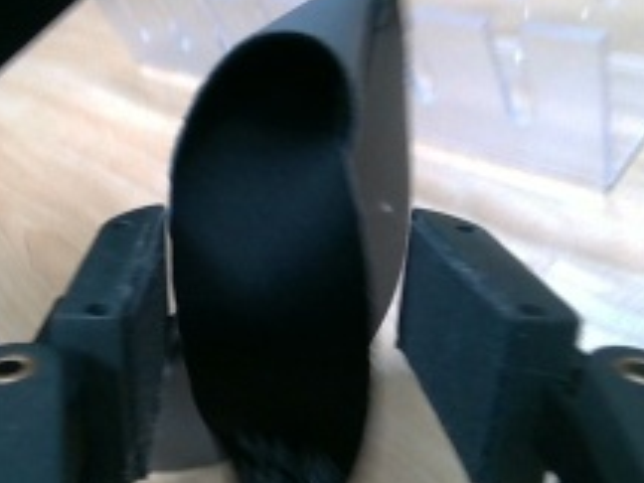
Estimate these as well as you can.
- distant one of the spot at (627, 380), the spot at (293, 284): spot at (293, 284)
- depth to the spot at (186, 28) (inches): 13.2
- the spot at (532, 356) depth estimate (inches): 3.1
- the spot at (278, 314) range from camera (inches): 3.9
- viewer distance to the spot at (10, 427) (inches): 2.3
